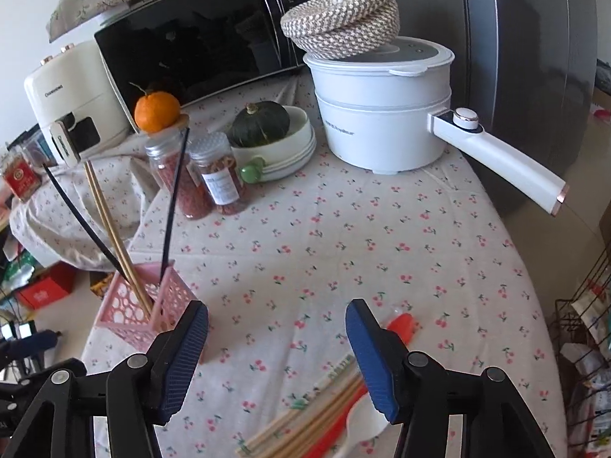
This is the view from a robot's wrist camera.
Suppose the lens is sharp at the distance of the green squash at column 259, row 124. Is the white spoon at column 366, row 422 blurry from being in front of the focus or behind the focus?
in front of the focus
If the white spoon at column 366, row 422 were pushed straight away from the green squash at column 259, row 124, which way would it move from the camera's view, left or right?
right
In the camera image, the green squash at column 259, row 124 is present on which side of the white spoon at column 366, row 422: left or right?
left
